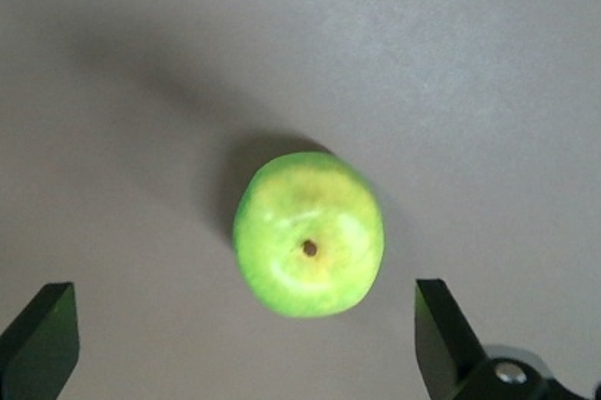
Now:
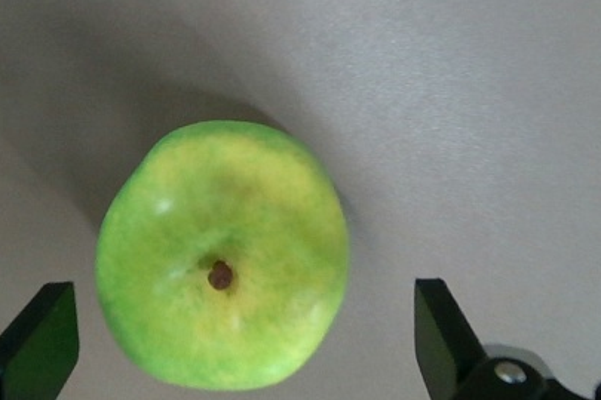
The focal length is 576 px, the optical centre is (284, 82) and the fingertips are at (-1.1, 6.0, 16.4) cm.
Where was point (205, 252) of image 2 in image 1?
[298, 237]
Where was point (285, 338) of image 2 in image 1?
[354, 276]
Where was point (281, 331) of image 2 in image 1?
[351, 272]
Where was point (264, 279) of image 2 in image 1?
[334, 246]
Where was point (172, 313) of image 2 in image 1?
[287, 275]
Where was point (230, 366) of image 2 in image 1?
[327, 298]
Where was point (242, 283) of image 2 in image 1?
[323, 250]
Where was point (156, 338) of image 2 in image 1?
[281, 291]
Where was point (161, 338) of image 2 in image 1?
[284, 290]
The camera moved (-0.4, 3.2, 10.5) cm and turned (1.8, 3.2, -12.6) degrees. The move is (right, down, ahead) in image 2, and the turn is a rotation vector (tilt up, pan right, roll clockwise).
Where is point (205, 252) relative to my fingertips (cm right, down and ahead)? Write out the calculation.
Same point in image 1: (298, 237)
Lens distortion: small
Without the rotation = (298, 237) rotated by (-1.8, -3.2, 12.6) degrees = (230, 253)
Parallax in x = 230 - 205 = 25 px
Pixels from centre = 230 - 284 = -54 px
Depth = (focal length · move right - pixels from centre · move ahead) / parallax = (576 · (-0.4) - (-54) · 10.5) / 25 = (-230.4 - (-567)) / 25 = 336.6 / 25 = 13.5 cm
Right of the camera = (x - centre x) · depth / focal length = (205 - 284) · 13.5 / 576 = -1.9 cm
Down from the camera = (y - centre y) · depth / focal length = (252 - 82) · 13.5 / 576 = 4.0 cm
Offset = (right, down, depth) - fingertips = (-1.9, 4.0, 13.5) - (-1.1, 6.0, 16.4) = (-0.8, -2.0, -2.9) cm
Between the fingers? no
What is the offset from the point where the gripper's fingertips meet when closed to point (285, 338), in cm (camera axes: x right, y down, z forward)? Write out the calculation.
Same point in image 1: (354, 276)
Lens distortion: small
Without the rotation = (354, 276) rotated by (-1.8, -3.2, 12.6) degrees = (276, 303)
Parallax in y = 303 - 338 = -35 px
Pixels from centre = 303 - 82 = 221 px
Depth = (focal length · move down - pixels from centre · move ahead) / parallax = (576 · 3.2 - 221 · 10.5) / (-35) = (1843.2 - 2320.5) / (-35) = -477.3 / (-35) = 13.6 cm
Right of the camera = (x - centre x) · depth / focal length = (285 - 284) · 13.6 / 576 = 0.0 cm
Down from the camera = (y - centre y) · depth / focal length = (338 - 82) · 13.6 / 576 = 6.0 cm
Offset = (right, down, depth) - fingertips = (0.0, 6.0, 13.6) - (-1.1, 6.0, 16.4) = (1.1, 0.0, -2.8) cm
Between the fingers? maybe
